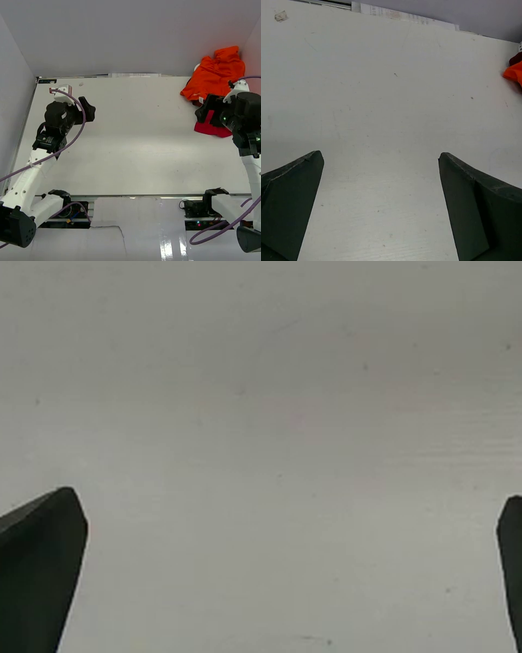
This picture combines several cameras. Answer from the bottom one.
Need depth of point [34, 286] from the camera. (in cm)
54.0 centimeters
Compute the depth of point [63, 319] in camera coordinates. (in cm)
52.9 centimeters
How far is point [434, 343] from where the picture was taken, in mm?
445 millimeters
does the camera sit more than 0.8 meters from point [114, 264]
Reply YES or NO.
NO
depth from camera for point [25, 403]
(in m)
0.530 meters
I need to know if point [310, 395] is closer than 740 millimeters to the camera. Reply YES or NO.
YES
